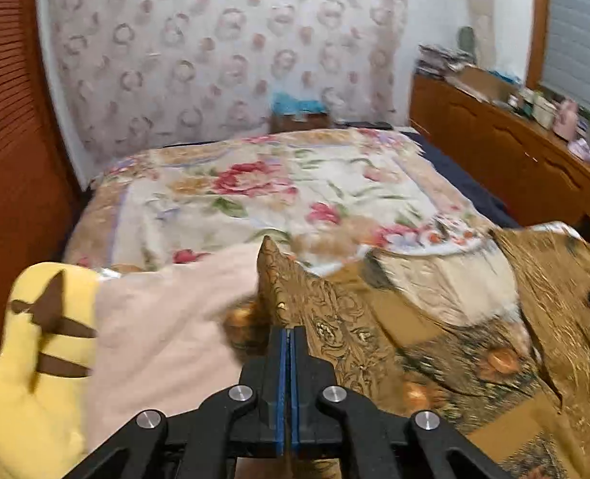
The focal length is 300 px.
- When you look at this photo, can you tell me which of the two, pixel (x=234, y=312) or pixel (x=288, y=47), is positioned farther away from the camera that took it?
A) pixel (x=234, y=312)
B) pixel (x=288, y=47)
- B
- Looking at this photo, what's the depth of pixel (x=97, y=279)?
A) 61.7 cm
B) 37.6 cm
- B
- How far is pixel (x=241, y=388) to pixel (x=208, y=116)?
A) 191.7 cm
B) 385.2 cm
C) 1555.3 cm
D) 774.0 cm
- A
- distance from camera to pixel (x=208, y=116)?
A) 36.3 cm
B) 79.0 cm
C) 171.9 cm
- C
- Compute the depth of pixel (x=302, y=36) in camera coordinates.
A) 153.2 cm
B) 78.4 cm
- A
